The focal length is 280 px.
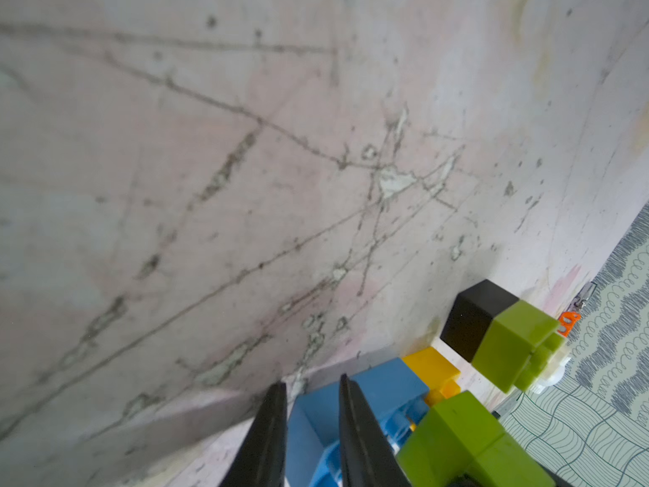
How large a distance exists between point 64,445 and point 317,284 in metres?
0.065

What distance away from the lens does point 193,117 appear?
4.6 centimetres

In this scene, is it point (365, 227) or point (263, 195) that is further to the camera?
point (365, 227)

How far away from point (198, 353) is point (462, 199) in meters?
0.104

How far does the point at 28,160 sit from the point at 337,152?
0.054 m

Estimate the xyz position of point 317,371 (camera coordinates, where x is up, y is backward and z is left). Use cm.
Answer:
(-4.4, -10.4, 0.3)

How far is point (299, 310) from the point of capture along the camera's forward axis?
8.4cm

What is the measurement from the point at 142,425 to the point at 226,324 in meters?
0.030

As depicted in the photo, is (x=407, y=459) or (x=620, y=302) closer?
(x=407, y=459)

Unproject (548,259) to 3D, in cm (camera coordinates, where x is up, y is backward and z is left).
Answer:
(-1.3, -24.3, -18.5)

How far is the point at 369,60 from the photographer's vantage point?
0.061 metres

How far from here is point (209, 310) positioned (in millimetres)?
65

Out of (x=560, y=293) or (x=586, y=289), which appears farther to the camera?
(x=586, y=289)

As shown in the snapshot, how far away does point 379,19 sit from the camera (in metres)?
0.059

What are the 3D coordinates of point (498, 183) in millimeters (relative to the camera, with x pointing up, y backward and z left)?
(24, -126, -75)

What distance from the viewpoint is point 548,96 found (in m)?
0.117

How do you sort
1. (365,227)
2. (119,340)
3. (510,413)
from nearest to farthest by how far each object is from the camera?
1. (119,340)
2. (365,227)
3. (510,413)

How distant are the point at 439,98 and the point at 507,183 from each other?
0.238 feet

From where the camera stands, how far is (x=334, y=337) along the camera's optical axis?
0.333 feet

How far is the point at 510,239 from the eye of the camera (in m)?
0.165

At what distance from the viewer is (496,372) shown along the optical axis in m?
0.145

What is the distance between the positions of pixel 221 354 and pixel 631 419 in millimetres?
792

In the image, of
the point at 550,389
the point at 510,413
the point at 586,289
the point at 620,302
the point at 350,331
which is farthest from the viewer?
the point at 510,413
